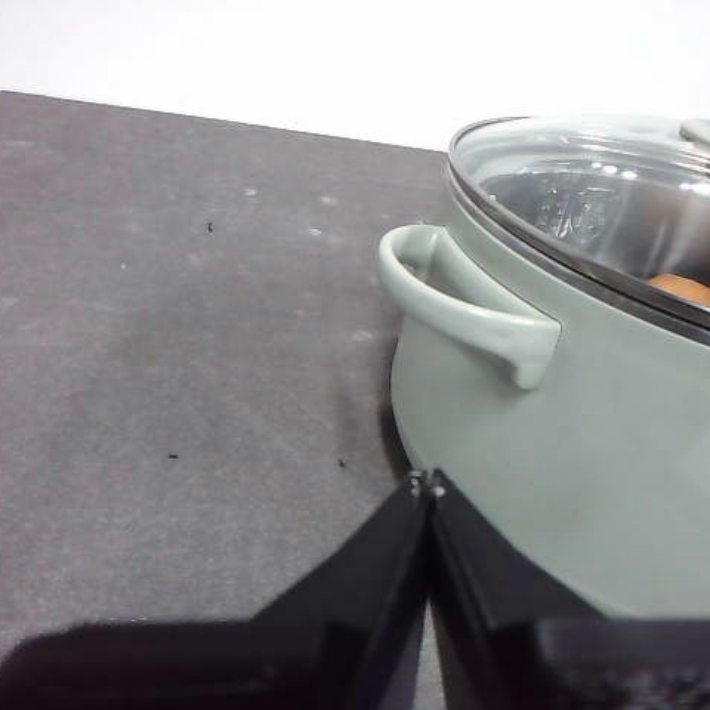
* **the steamer at [638, 444] lateral offset (cm; positive means right):** 6
